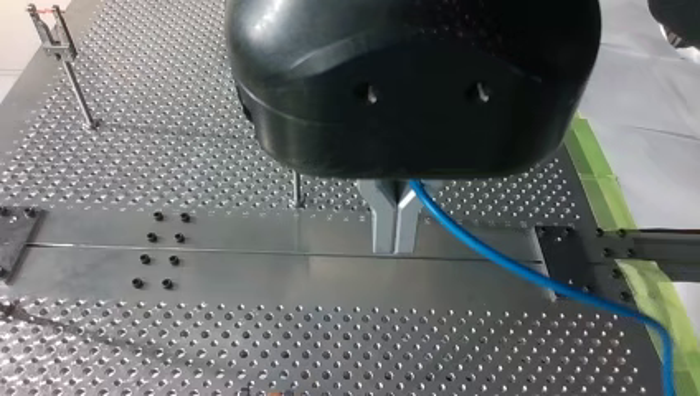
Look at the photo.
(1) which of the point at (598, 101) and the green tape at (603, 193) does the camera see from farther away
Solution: the point at (598, 101)
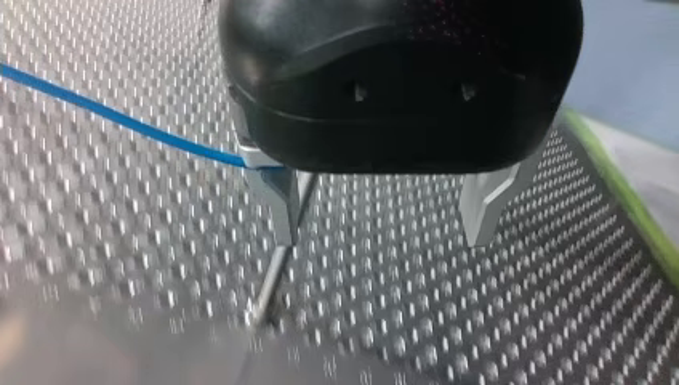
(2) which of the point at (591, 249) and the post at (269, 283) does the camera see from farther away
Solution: the point at (591, 249)
